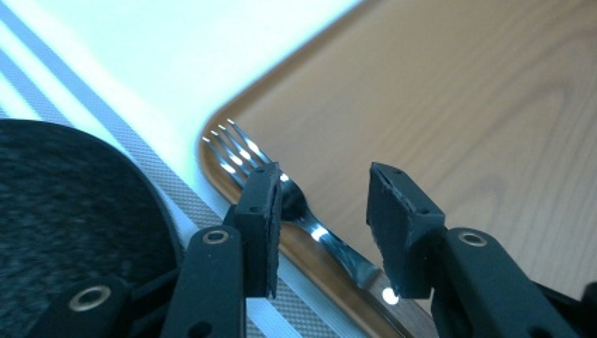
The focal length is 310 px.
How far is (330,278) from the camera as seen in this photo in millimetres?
145

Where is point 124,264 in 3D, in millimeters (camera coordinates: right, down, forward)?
(-76, 42, 134)

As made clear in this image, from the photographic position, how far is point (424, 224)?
0.072 metres

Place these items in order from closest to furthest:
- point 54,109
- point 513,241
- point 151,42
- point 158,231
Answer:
point 158,231
point 513,241
point 54,109
point 151,42

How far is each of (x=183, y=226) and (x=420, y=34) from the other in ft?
0.671

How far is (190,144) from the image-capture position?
0.179 metres

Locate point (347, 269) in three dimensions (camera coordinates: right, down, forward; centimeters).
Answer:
(2.3, 4.7, 14.3)

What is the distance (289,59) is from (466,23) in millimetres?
140

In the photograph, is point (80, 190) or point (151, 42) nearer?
point (80, 190)

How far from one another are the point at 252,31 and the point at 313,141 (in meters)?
0.104

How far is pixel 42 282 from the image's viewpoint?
13.5 cm

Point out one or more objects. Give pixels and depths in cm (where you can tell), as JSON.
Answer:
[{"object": "metal fork", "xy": [286, 192]}, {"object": "wooden tray", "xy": [451, 120], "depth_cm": 18.7}]

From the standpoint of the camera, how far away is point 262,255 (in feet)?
0.251

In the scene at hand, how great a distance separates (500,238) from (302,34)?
181mm

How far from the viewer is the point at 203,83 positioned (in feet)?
0.656

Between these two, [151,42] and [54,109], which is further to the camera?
[151,42]

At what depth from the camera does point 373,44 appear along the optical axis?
8.42 inches

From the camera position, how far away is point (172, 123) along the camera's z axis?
186 millimetres
